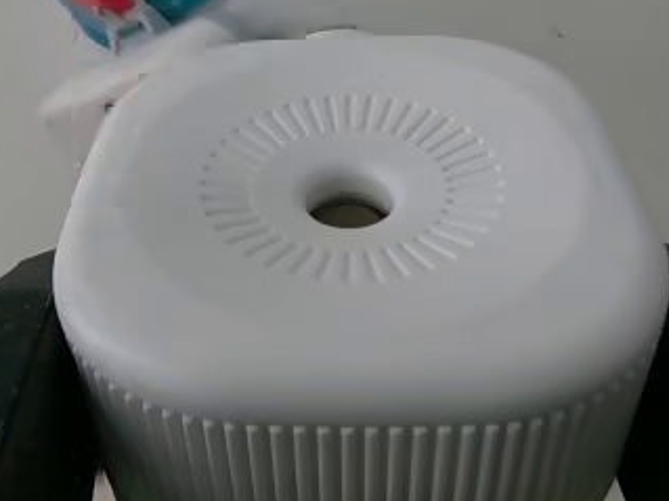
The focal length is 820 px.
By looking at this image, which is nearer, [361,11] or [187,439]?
[187,439]

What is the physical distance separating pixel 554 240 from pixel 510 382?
1.5 cm

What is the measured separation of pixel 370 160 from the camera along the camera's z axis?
0.284 ft

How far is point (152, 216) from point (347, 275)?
0.76 inches

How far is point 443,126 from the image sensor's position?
0.089 metres

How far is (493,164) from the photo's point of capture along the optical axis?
0.274 feet

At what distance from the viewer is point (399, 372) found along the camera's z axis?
0.216ft

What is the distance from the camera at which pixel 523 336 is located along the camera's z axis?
0.221 feet

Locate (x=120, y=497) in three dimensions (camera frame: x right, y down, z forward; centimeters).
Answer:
(-2.0, 2.3, 7.8)

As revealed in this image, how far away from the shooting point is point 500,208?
0.078 meters

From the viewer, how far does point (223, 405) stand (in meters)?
0.066

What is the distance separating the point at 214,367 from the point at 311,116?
36 mm

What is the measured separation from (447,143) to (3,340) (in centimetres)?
4.8

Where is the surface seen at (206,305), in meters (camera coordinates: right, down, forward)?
(-0.011, 0.004, 0.069)

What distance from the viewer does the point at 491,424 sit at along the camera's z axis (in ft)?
0.220

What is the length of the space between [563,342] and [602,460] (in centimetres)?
1.5

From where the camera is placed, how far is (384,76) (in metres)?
0.095

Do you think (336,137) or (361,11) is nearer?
(336,137)

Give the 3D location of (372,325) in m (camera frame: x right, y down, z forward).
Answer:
(0.003, 0.006, 0.068)

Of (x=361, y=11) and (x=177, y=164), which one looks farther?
(x=361, y=11)
